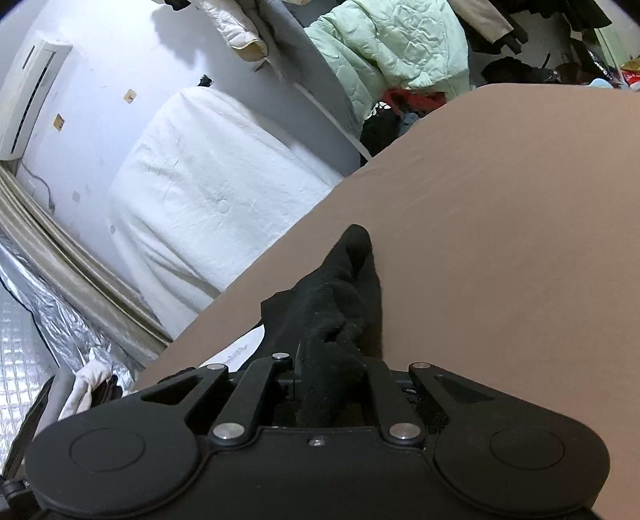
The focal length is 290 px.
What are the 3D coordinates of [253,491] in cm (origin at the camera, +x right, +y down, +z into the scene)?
(-1.1, 3.6, 4.1)

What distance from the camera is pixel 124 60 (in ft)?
2.733

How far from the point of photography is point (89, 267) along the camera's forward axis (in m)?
1.233

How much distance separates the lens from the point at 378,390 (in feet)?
0.254

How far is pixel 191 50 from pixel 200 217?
0.741 meters

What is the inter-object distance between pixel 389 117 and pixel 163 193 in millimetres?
757

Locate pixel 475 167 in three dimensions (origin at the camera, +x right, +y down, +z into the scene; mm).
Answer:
(139, -98, 219)

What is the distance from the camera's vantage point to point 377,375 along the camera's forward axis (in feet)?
0.291

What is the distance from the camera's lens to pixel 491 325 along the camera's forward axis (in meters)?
0.136

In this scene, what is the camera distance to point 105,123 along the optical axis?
3.163 ft

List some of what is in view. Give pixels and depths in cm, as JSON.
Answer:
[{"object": "white covered mattress", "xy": [192, 200], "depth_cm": 83.9}, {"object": "pale green quilted jacket", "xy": [392, 44], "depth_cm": 69.3}]

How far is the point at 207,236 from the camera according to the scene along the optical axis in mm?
854

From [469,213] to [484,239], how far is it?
3.3 centimetres

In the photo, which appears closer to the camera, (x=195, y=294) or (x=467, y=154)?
(x=467, y=154)

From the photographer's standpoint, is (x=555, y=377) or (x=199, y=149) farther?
(x=199, y=149)

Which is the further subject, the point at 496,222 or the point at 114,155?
the point at 114,155

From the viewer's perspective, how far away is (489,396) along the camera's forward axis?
6.8cm

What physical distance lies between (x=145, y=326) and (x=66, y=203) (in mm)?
825
